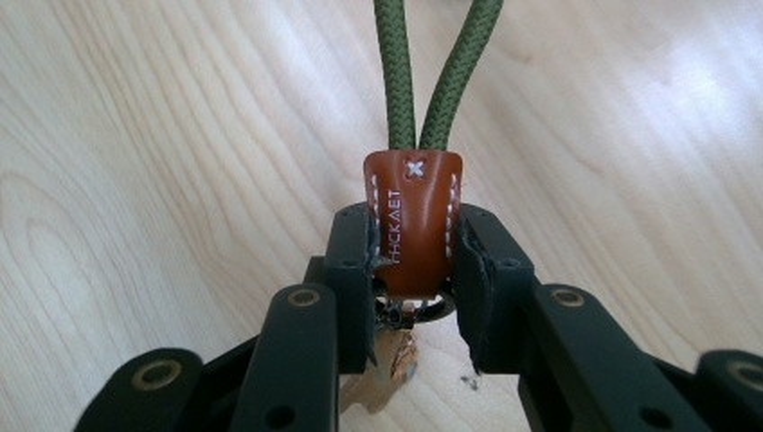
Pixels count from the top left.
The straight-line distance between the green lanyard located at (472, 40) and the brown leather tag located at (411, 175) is 1.3 in.
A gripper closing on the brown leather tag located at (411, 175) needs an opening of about 0.7 in.
